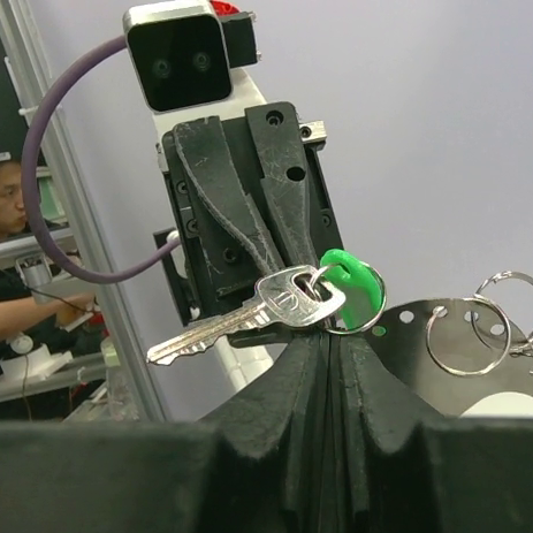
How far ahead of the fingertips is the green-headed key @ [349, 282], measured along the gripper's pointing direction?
roughly 1.7 cm
